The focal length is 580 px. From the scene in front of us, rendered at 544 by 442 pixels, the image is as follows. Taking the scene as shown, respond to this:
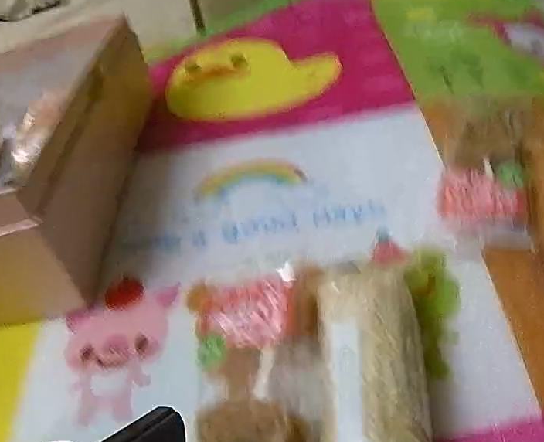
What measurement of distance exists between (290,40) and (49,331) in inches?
11.16

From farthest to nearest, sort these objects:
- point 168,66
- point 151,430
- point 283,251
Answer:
point 168,66 > point 283,251 > point 151,430

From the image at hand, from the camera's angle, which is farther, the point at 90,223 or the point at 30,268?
the point at 90,223

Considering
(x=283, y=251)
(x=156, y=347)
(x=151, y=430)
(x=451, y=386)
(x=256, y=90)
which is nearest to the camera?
(x=151, y=430)

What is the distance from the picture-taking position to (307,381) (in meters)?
0.183

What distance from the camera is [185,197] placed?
0.951 feet

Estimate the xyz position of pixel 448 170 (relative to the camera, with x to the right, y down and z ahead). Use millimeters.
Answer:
(77, -23, 245)

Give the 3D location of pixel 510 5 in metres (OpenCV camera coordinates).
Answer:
(0.193, -0.188, 0.435)

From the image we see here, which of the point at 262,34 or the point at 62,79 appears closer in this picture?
the point at 62,79

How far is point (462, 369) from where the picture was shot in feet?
0.582

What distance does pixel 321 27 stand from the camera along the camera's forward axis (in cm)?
43.6

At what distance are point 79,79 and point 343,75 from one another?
16.8cm

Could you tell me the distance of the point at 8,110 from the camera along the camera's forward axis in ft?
1.267

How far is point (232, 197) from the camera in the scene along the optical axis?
28.0cm

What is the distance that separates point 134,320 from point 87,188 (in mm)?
71

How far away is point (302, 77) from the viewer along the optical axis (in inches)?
14.51

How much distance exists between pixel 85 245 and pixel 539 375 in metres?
0.192

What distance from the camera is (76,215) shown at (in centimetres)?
24.6

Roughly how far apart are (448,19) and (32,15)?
0.942m

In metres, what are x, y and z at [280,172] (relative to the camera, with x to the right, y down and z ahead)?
(0.004, -0.024, 0.288)

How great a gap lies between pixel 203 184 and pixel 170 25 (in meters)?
0.516

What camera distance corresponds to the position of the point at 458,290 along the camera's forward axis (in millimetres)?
204

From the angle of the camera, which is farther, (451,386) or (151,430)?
(451,386)
